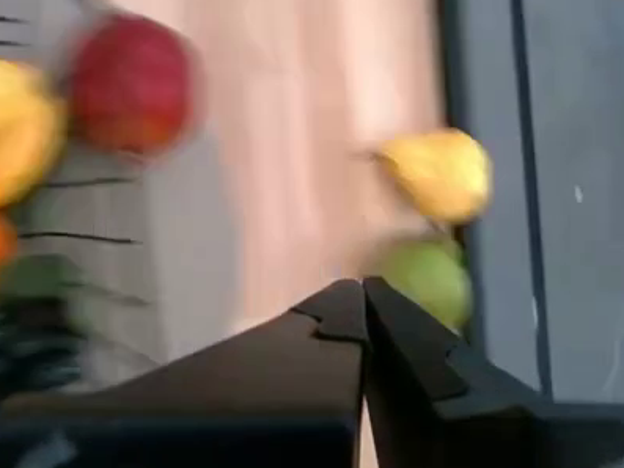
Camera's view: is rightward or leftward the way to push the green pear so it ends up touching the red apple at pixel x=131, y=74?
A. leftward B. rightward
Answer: A.
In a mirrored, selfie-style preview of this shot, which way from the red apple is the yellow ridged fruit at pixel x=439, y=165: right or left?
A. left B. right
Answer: A.
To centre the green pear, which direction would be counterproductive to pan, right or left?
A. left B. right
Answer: A.
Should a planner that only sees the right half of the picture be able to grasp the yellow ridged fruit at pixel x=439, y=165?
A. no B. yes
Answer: B.
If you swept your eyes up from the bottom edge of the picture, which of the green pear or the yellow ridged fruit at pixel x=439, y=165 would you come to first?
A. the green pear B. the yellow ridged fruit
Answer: A.
